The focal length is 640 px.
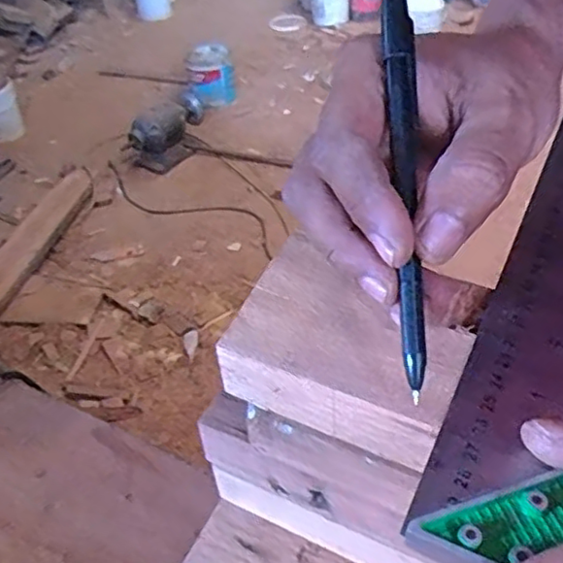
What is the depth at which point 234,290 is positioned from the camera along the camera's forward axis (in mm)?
1796

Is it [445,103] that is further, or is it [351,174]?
[445,103]

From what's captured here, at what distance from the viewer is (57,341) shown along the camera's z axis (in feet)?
5.192

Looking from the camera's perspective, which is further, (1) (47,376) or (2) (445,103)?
(1) (47,376)

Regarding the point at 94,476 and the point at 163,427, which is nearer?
the point at 94,476

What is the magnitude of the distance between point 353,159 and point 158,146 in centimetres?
232.6

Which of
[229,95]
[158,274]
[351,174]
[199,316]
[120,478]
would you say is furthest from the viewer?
[229,95]

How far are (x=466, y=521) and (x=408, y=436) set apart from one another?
4.0cm

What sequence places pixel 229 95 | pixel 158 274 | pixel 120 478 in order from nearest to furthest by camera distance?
pixel 120 478, pixel 158 274, pixel 229 95

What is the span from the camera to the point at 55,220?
2.036 m

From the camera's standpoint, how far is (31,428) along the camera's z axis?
0.502 metres

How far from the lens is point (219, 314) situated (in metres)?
1.702

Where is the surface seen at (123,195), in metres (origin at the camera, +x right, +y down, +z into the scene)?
(-0.558, -0.304, 2.268)

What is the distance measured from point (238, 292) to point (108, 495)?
135.5 cm

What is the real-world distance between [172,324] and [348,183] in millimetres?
1474

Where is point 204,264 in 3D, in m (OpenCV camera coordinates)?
(-0.231, -0.051, 1.918)

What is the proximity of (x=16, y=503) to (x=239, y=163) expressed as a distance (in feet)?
6.849

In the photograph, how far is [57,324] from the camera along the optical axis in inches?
64.27

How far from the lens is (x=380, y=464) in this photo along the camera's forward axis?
23.8 cm

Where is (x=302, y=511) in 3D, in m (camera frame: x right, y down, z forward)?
(0.010, 0.107, 0.302)

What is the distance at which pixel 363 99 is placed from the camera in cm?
21.1

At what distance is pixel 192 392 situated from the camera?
1.457 metres

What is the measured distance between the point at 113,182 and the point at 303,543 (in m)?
2.155
